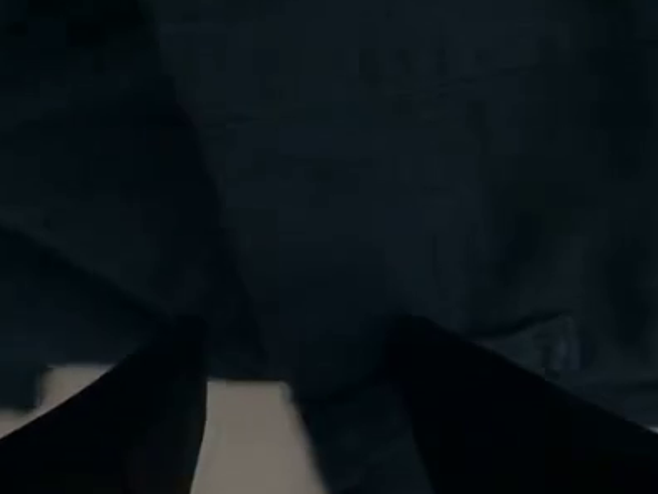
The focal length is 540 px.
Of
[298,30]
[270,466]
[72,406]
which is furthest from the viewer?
[270,466]

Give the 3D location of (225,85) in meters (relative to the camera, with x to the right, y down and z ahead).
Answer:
(-0.022, -0.034, 0.112)

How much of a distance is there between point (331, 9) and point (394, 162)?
0.04 m

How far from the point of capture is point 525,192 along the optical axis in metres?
0.13

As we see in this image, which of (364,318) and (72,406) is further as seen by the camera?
(364,318)

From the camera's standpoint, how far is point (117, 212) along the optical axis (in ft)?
0.39

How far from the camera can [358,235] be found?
0.392 feet

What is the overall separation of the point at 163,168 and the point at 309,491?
0.364 feet

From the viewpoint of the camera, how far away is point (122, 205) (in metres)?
0.12

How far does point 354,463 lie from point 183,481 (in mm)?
48

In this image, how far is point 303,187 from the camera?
11.7 cm

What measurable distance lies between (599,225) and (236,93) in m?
0.09

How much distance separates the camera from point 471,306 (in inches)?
5.14

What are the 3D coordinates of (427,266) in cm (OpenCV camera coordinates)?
(2.2, 0.4, 12.5)

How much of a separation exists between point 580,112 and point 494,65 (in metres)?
0.03

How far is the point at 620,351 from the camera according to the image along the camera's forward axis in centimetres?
14.4

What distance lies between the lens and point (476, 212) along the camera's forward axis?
129 mm

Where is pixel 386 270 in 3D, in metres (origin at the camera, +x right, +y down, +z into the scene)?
(0.012, 0.005, 0.121)

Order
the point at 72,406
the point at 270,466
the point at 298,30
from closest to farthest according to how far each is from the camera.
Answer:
1. the point at 72,406
2. the point at 298,30
3. the point at 270,466

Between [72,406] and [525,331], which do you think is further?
[525,331]

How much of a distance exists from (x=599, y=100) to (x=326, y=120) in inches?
2.64

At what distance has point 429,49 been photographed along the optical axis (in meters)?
0.12

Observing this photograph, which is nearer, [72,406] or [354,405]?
[72,406]
